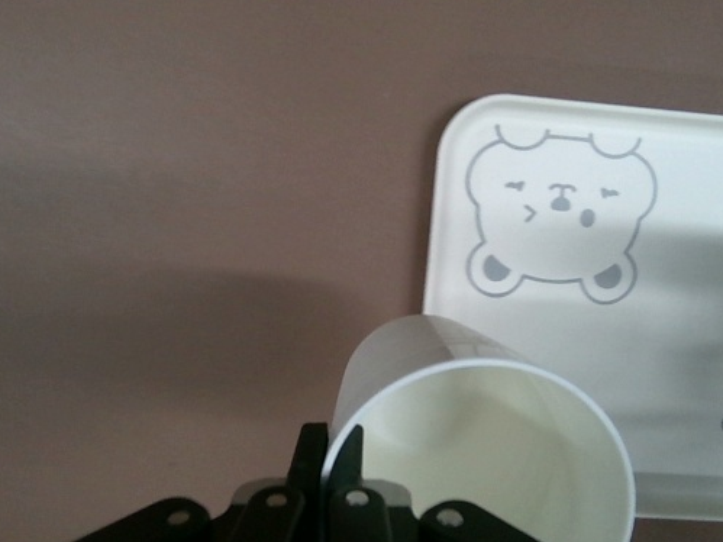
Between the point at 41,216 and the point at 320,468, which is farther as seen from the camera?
the point at 41,216

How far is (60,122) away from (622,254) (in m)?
0.300

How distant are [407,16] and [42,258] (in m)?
0.225

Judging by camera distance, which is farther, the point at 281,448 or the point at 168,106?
the point at 281,448

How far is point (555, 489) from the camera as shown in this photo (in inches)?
6.79

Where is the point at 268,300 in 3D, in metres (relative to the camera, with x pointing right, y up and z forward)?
(-0.049, -0.016, 0.298)

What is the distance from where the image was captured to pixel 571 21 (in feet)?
0.934

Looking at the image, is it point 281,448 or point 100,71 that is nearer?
point 100,71

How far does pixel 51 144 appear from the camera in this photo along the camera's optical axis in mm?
283

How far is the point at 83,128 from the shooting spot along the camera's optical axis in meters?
0.283

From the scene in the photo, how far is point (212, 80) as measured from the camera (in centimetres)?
28.2

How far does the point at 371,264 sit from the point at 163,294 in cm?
11.1

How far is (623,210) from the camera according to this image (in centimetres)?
29.6

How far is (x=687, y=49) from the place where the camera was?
289 millimetres

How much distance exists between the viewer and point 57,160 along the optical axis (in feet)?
0.933

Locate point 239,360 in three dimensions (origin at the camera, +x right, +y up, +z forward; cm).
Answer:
(-6.5, -4.8, 30.2)

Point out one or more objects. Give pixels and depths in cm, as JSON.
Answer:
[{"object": "tray", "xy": [709, 347], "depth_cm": 30.9}]

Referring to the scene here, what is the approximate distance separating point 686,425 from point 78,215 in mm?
350
